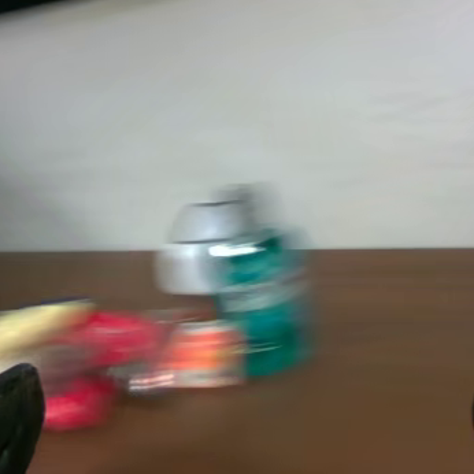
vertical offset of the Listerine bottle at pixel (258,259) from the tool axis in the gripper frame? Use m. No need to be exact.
0.11m down.
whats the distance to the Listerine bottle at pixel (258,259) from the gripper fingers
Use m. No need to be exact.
About 0.28m.
